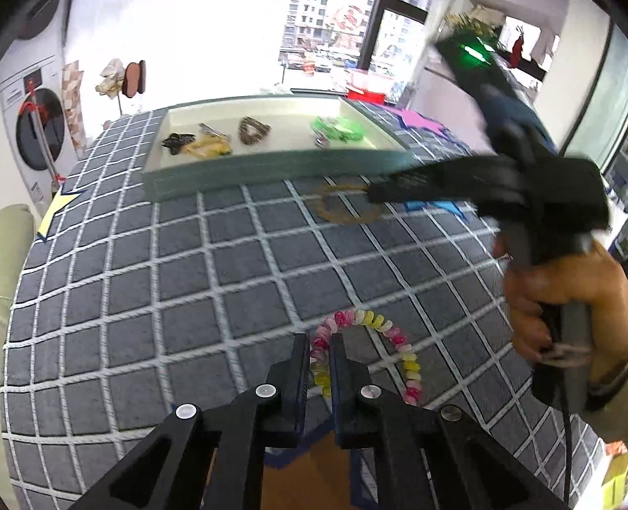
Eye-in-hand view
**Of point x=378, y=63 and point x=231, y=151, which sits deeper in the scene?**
Point x=378, y=63

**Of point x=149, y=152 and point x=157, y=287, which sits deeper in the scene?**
Point x=149, y=152

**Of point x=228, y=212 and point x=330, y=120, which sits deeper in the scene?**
Point x=330, y=120

